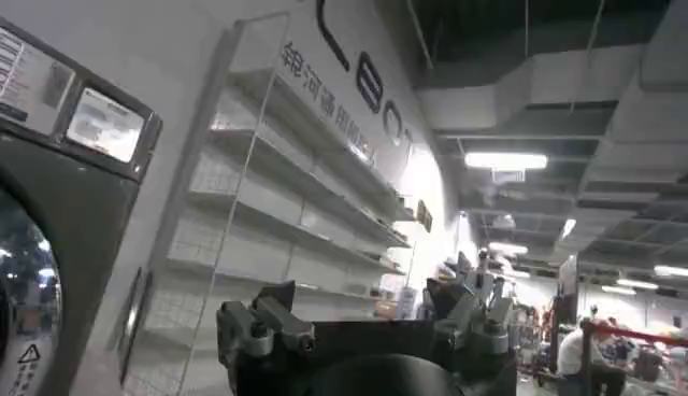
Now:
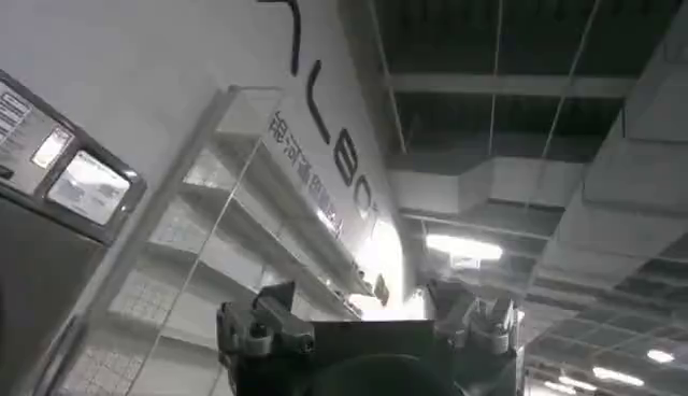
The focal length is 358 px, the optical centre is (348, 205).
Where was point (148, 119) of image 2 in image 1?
[162, 70]
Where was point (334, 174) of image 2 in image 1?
[360, 103]
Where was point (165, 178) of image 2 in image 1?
[191, 127]
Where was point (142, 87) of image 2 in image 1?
[148, 37]
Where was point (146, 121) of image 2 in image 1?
[160, 72]
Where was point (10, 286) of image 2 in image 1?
[58, 224]
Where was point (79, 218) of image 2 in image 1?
[102, 157]
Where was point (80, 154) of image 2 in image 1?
[86, 91]
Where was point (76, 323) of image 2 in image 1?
[143, 272]
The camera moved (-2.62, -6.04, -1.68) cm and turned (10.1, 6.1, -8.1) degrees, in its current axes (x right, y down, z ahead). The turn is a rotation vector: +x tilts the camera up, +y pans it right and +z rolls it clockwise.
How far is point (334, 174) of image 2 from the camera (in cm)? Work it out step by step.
Match in image 1: (360, 103)
Lens distortion: small
Without the rotation = (360, 103) rotated by (-10.1, -6.1, 8.1) degrees = (332, 168)
Parallax in y = 168 - 174 = -6 px, too small to triangulate
Estimated depth ≈ 346.8 cm
